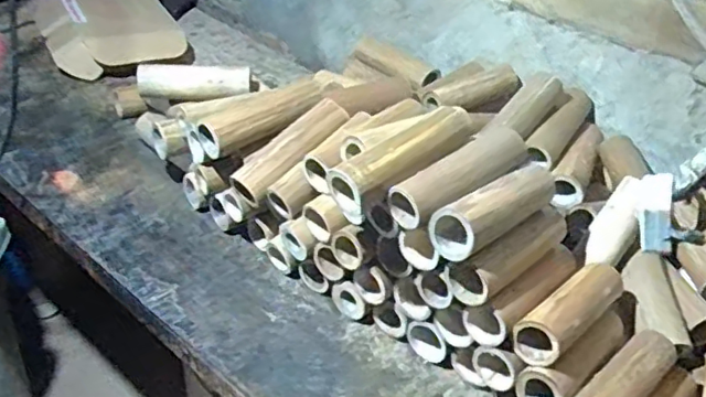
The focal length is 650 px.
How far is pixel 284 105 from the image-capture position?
91.7 cm

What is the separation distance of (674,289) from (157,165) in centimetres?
79.7

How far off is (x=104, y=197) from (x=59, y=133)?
0.21 metres

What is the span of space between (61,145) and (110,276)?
1.106 ft

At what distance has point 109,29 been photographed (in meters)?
1.27

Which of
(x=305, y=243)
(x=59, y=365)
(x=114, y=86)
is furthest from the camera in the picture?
(x=59, y=365)

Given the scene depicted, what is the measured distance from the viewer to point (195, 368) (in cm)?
81.3

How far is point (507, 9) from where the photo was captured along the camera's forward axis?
3.799 feet

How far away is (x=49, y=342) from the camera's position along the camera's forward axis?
1467mm

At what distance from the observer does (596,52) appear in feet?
3.46

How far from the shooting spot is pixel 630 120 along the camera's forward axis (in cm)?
102.5

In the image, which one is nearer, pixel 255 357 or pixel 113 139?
pixel 255 357

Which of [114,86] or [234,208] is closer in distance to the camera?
[234,208]

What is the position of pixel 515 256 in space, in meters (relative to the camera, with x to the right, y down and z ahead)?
(0.180, 0.064, 0.725)

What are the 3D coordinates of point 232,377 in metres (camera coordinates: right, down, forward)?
(-0.139, 0.207, 0.755)

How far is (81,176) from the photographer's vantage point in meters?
1.04

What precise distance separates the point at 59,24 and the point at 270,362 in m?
0.90

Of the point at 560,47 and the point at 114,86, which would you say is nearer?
the point at 560,47

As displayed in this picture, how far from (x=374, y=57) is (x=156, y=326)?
0.66m

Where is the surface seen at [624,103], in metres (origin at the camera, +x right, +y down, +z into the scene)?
(0.429, -0.151, 1.032)

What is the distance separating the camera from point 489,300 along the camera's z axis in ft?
2.27

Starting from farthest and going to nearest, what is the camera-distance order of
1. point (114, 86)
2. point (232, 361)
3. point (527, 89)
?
1. point (114, 86)
2. point (527, 89)
3. point (232, 361)

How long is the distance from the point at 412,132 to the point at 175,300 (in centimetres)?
37.9
